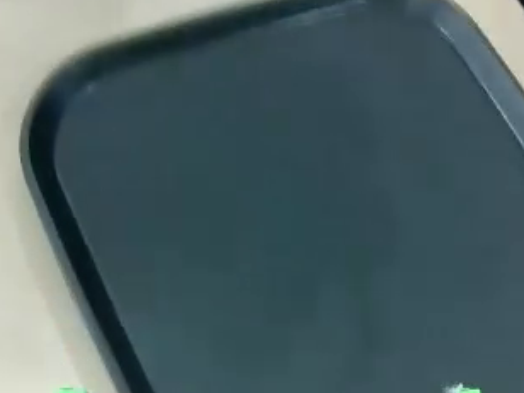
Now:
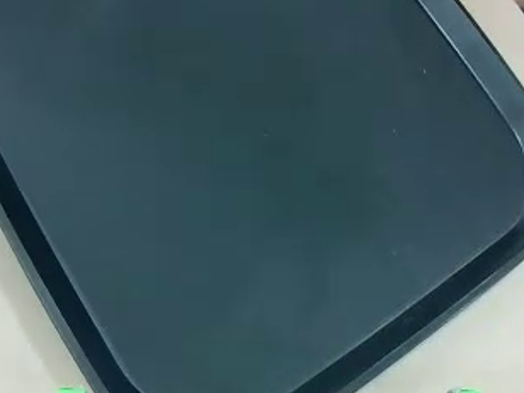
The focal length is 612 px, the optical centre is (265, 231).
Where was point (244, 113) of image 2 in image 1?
[418, 380]
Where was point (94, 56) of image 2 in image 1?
[268, 311]
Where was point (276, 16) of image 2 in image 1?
[450, 264]
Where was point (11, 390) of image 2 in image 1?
out of view
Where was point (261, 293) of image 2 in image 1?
out of view
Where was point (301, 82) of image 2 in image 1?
[473, 342]
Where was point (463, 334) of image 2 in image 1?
out of view
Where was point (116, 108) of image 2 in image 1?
[293, 374]
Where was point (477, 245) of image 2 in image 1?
out of view
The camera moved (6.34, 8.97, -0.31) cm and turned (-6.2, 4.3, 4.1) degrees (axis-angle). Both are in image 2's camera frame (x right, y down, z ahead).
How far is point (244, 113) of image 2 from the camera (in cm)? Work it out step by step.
Same point in image 1: (418, 380)
Lens distortion: too large to triangulate
Depth ≈ 28.3 cm
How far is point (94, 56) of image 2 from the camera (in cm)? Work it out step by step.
Same point in image 1: (268, 311)
Lens distortion: too large to triangulate
Depth ≈ 27.4 cm
